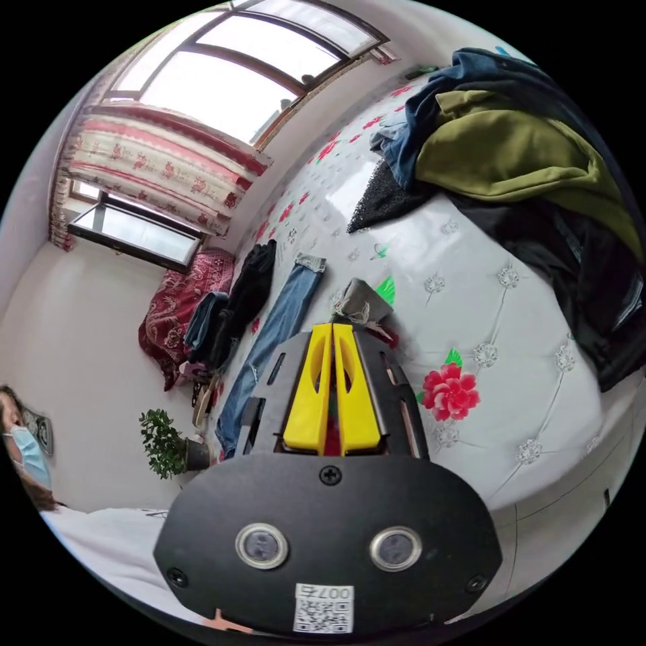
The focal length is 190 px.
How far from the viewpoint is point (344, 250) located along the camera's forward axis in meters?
0.498

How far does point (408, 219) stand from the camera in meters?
0.361

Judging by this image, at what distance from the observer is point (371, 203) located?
0.447m

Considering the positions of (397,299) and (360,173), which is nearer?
(397,299)

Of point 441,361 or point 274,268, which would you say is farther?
point 274,268

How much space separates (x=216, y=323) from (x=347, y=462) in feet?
3.469

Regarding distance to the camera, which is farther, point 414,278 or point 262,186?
point 262,186

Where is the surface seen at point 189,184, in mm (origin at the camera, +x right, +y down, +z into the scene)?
(-1160, -1247, 1074)

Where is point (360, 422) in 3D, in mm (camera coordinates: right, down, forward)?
(13, 34, 65)

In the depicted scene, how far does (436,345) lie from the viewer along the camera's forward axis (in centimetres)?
26.4

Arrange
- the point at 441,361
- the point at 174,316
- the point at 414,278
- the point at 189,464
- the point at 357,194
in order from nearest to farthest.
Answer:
the point at 441,361
the point at 414,278
the point at 357,194
the point at 189,464
the point at 174,316

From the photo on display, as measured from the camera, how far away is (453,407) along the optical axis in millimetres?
218

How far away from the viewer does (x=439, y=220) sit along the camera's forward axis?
0.303m

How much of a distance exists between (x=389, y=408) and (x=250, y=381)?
0.658 metres

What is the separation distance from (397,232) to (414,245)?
2.65 inches

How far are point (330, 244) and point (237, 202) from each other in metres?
1.428

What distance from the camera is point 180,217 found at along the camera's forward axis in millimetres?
1253

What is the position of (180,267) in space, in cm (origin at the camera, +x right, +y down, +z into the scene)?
(-131.0, -56.9, 136.1)

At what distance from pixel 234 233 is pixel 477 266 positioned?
2021 mm

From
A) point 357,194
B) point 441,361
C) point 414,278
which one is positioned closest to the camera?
point 441,361

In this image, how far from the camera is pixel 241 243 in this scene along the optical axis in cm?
170.4

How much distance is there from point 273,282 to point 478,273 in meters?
0.756

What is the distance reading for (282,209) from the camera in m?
1.096
